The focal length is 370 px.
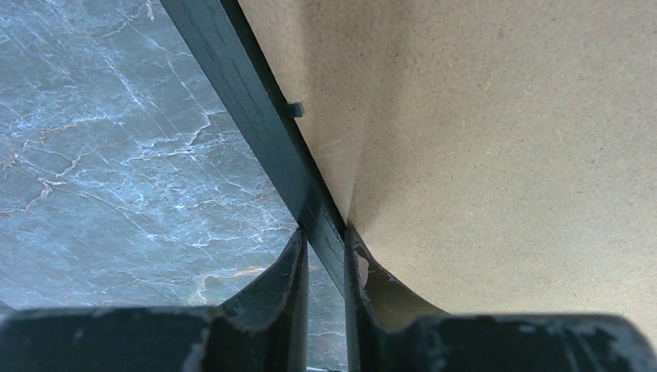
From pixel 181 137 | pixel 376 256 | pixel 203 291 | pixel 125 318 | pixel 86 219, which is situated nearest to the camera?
pixel 125 318

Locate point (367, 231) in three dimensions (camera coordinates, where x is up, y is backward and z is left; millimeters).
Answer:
(-20, -162, -17)

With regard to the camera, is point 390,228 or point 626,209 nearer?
point 626,209

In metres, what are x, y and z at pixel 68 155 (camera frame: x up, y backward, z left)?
(0.013, -0.158, 0.111)

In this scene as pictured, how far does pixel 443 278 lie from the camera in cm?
17.8

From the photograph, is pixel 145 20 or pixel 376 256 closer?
pixel 145 20

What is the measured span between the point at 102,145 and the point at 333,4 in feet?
0.368

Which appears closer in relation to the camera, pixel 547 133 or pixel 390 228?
pixel 547 133

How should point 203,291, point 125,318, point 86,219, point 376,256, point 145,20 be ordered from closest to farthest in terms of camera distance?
1. point 125,318
2. point 145,20
3. point 376,256
4. point 86,219
5. point 203,291

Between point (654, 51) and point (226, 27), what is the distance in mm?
110

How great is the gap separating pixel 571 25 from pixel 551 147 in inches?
1.53

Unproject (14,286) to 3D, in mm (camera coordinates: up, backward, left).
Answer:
(-79, -287, 245)

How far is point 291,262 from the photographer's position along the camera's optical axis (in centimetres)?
10.6

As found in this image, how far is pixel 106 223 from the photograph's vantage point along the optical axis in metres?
0.194

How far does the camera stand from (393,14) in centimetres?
9.4

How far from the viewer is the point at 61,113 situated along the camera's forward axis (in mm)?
140

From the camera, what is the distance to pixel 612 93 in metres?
0.100

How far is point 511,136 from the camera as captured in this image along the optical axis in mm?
115

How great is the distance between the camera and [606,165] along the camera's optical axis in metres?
0.115

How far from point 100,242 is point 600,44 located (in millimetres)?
241

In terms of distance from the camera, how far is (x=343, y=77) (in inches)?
4.33

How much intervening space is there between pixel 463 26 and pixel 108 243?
21.1cm
